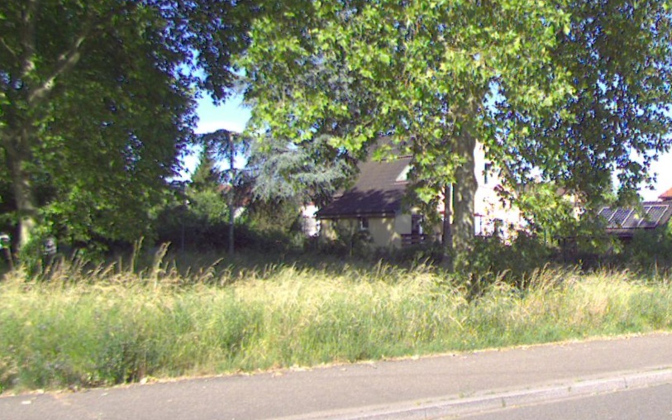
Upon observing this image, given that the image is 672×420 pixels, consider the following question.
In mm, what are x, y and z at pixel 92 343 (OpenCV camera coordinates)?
(-2458, 1330, 8791)

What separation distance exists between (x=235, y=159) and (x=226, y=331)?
48199 mm

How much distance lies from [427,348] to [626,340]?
3.40 metres

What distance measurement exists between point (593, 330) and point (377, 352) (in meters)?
4.24

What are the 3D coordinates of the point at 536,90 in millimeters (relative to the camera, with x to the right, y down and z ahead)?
(2934, -1682, 11756)

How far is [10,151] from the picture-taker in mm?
22003

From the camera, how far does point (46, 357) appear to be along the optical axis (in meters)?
8.86

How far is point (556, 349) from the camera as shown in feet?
36.3

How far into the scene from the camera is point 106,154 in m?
21.1

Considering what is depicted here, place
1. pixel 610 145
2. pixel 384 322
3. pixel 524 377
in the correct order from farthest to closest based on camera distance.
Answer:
pixel 610 145
pixel 384 322
pixel 524 377

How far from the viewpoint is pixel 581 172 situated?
18828mm

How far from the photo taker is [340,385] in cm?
847

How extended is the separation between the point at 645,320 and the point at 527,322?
2665 mm

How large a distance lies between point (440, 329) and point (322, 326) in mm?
1840

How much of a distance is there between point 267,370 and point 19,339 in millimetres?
2529

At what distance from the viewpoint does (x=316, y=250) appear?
143 feet

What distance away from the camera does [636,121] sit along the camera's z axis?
16332mm

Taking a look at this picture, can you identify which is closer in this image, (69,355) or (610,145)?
(69,355)

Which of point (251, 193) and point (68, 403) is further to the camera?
point (251, 193)

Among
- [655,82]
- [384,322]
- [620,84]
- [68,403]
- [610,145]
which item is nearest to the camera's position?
[68,403]

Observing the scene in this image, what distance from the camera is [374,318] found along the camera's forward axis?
35.4ft

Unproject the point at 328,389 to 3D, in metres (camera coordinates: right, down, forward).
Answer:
(-0.06, 1.74, 8.26)

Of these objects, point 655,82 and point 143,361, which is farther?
point 655,82
